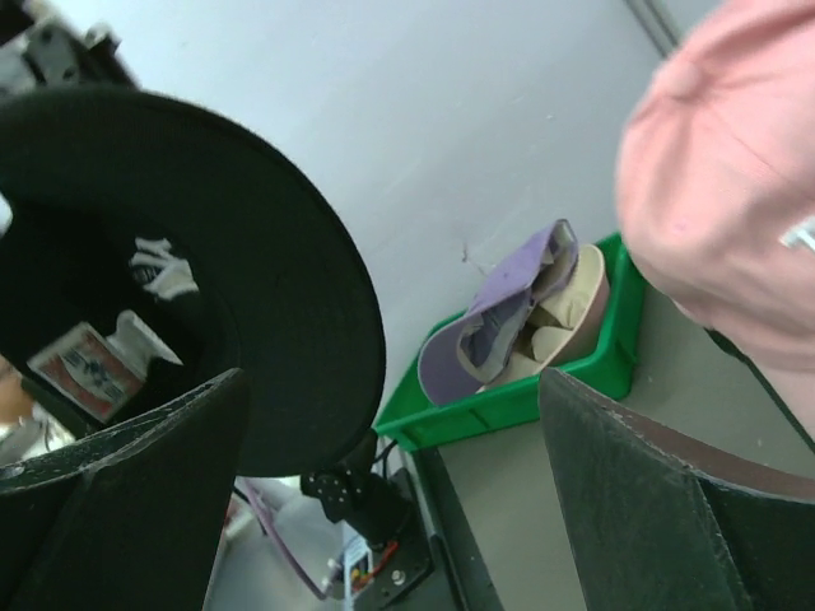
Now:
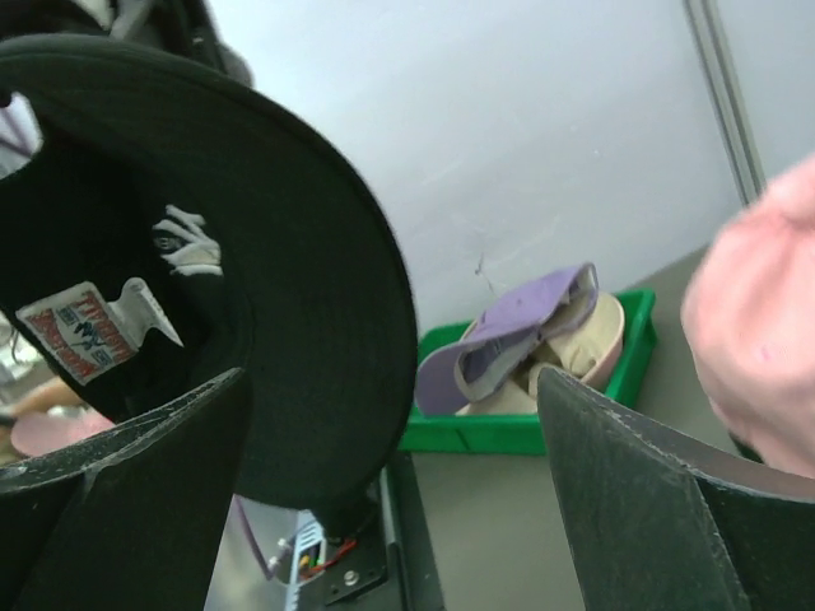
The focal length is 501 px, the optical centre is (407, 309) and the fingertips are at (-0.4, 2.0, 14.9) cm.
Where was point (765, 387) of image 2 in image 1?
[684, 255]
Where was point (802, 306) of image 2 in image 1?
[704, 172]
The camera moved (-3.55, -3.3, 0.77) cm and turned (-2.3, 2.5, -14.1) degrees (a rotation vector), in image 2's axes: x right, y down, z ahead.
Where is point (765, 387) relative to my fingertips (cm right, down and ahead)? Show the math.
In image 1: (684, 255)
Lens distortion: small
Corrected for the turn = (684, 255) rotated by (2.3, -2.5, 14.1) degrees = (664, 301)
Disparity in x = 664 - 765 = -101 px
Pixels from centre = 664 - 407 = 257 px
Depth = (focal length * move right - pixels from centre * move ahead) / disparity = (501 * (-3.55) - 257 * 0.77) / (-101) = (-1778.55 - 197.89) / (-101) = -1976.44 / (-101) = 19.6 cm
Right of the camera ≈ 14.3 cm
Down from the camera ≈ 3.1 cm
From the fingertips = (right, down, depth) - fingertips = (14.3, 3.1, 19.6) - (-0.4, 2.0, 14.9) = (14.7, 1.1, 4.7) cm
Would closing now pinch that exact spot? no
